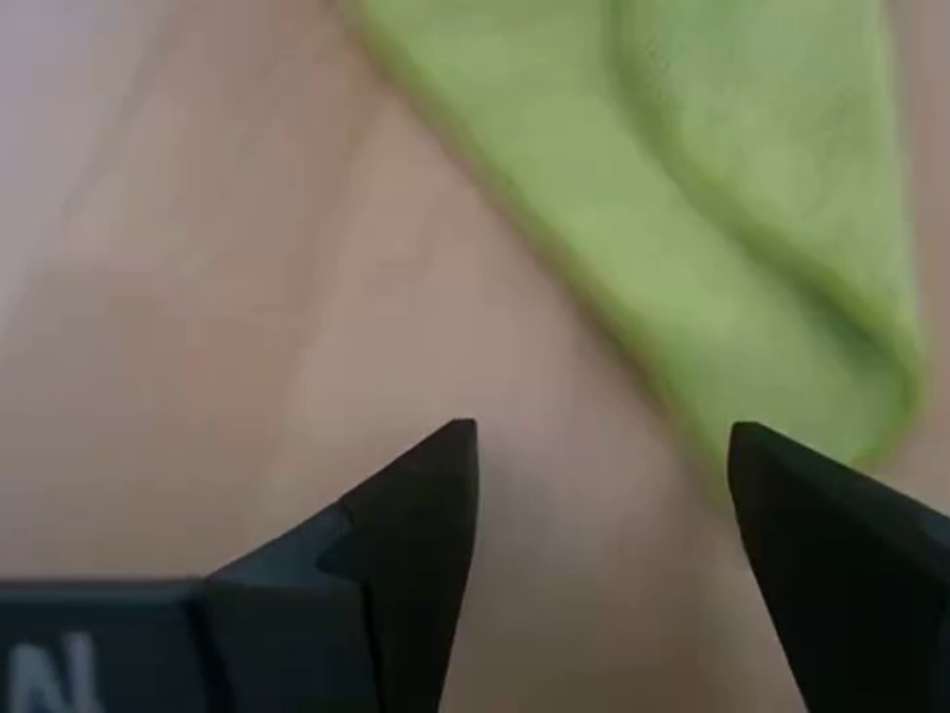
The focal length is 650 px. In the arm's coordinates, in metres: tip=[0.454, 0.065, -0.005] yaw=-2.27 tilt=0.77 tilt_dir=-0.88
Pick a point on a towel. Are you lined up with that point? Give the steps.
Towel: pixel (673, 129)
Spot straight below the gripper: (591, 472)
Gap right in the image ≈ 0.018 m
Gap up in the image ≈ 0.074 m
Image right, in the arm's axes = (cos(yaw), sin(yaw)) = (cos(-2.27), sin(-2.27)) = (-0.644, -0.765)
Image up, in the arm's axes = (-sin(yaw), cos(yaw)) = (0.765, -0.644)
Move = gap right × image right + gap up × image up = 0.018 × (-0.644, -0.765) + 0.074 × (0.765, -0.644) = (0.045, -0.061) m
Goal = tip + move = (0.454, 0.065) + (0.045, -0.061) = (0.499, 0.004) m
Distance to move = √(0.045² + (-0.061)²) = 0.076 m
Lined up (within 0.02 m)? 0.076 ≥ 0.02, so no
